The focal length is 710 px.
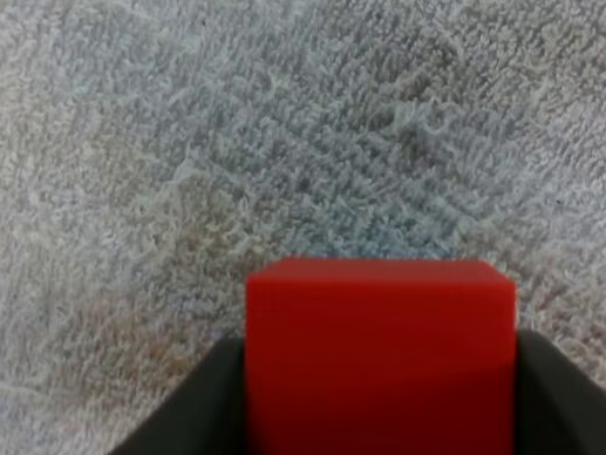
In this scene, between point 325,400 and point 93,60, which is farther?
point 93,60

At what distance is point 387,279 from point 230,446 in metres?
0.04

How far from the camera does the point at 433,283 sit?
0.367 ft

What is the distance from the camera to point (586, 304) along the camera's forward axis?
0.615 ft

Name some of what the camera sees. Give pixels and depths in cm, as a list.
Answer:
- red cube [380, 377]: 11.2 cm

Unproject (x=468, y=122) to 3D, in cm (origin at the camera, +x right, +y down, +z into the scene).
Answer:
(4.4, -2.8, 19.0)

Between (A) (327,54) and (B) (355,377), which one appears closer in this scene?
(B) (355,377)

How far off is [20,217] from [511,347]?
13.8 cm

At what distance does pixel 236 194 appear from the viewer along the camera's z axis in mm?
192

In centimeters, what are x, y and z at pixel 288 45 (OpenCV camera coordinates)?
(-0.4, -4.9, 19.3)

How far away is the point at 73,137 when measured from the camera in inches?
7.68

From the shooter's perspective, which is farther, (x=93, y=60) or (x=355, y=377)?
(x=93, y=60)

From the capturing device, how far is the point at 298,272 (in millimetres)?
124

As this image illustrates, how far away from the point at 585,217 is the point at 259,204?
0.286ft

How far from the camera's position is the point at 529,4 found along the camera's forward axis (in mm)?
191

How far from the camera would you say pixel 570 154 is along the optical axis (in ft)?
0.62

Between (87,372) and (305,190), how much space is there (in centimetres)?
7.5

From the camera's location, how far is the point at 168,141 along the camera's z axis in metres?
0.19
